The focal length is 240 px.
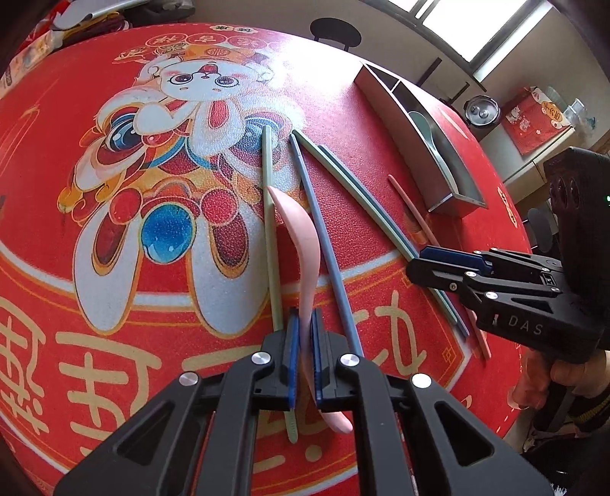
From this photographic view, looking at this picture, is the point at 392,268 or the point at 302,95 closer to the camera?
the point at 392,268

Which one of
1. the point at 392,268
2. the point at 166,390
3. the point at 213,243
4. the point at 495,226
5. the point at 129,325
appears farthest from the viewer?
the point at 495,226

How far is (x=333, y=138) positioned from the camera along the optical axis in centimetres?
21.2

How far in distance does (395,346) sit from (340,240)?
0.283 ft

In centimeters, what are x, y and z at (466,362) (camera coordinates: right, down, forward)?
(15.7, 10.4, 16.8)

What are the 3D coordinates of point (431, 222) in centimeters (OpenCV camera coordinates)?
(13.5, -3.3, 21.9)

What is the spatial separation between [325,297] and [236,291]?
0.178 feet

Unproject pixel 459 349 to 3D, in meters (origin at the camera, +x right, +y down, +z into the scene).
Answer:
(0.146, 0.089, 0.170)

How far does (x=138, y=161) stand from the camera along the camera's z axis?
0.429 ft

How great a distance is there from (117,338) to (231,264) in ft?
0.265

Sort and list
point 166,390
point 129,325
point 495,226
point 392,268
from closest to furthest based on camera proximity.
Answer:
point 166,390 → point 129,325 → point 392,268 → point 495,226

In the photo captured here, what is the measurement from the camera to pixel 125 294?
0.329 feet

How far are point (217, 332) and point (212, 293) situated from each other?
0.071 feet

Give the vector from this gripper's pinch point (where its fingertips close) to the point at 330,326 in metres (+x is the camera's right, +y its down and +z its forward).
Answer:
(0.017, 0.009, 0.007)

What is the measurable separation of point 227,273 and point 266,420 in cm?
8.6

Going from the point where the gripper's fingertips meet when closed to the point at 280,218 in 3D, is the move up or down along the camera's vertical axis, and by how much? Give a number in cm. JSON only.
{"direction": "up", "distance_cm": 5.9}

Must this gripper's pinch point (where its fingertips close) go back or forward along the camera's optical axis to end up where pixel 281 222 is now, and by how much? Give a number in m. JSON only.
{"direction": "forward", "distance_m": 0.023}

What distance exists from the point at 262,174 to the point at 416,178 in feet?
0.571

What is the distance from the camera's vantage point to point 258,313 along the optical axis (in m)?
0.125

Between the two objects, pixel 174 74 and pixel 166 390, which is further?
pixel 174 74

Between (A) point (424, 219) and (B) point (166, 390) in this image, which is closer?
(B) point (166, 390)

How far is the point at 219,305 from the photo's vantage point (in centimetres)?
11.9

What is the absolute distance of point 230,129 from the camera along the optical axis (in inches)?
6.73

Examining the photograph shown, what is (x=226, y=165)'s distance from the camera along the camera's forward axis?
0.510 feet

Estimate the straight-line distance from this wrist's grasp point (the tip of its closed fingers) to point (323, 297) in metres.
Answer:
0.020

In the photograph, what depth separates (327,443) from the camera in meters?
0.106

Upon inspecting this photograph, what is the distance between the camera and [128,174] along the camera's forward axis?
124 millimetres
